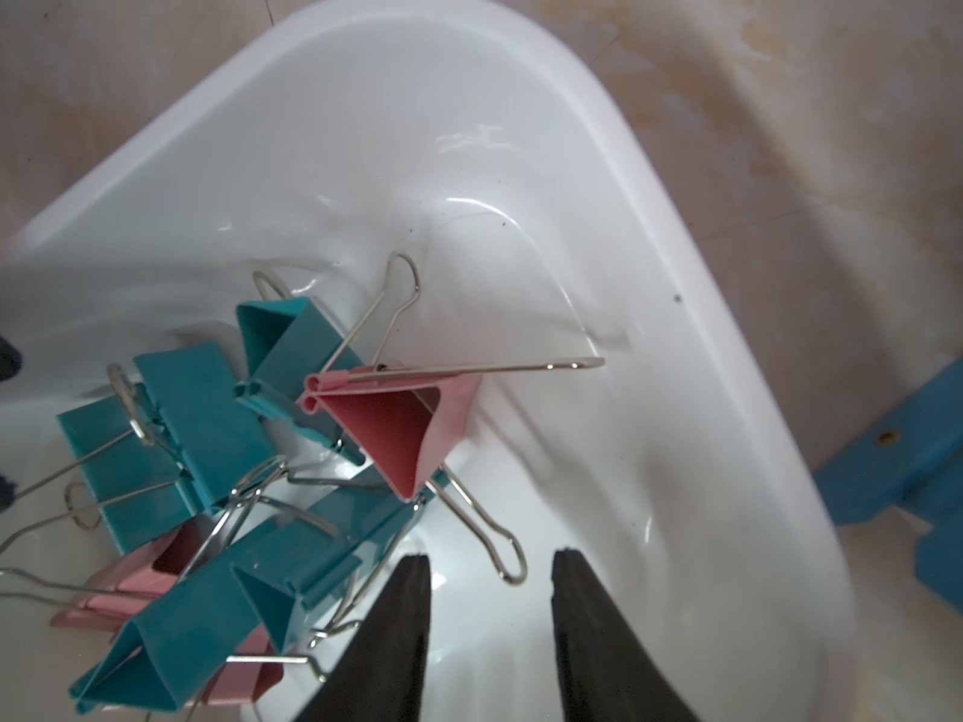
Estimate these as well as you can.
To centre the teal clip @ (x=283, y=339), which direction would be productive to pan, left or right? Format: JSON Answer: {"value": "left"}
To extend this photo's scene beyond the gripper, continuing away from the teal clip @ (x=283, y=339), should I add canvas on the right or left edge? Format: JSON Answer: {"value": "right"}
